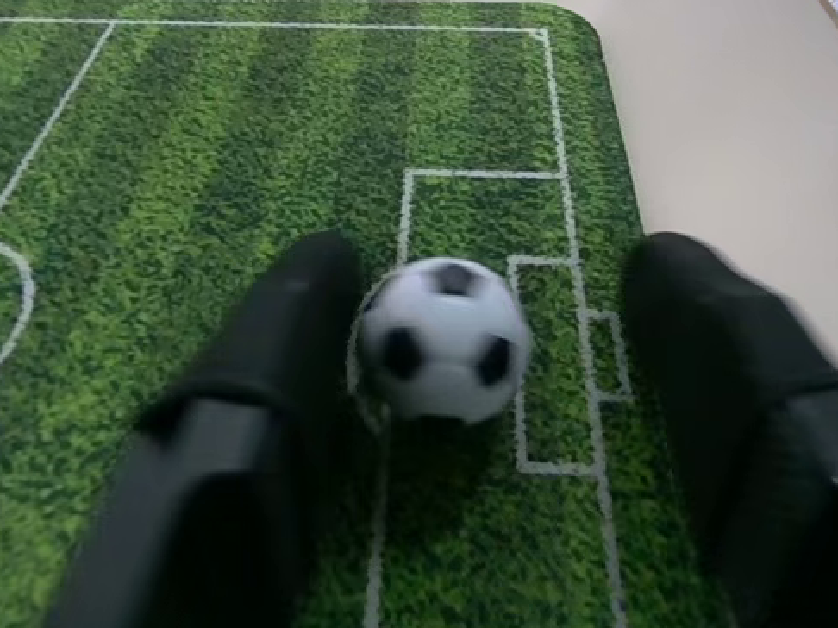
Would a ruler show the soccer ball as wider than 0.05 m? (yes/no) No
What is the depth value of the soccer ball in meters? Round it. 0.08 m
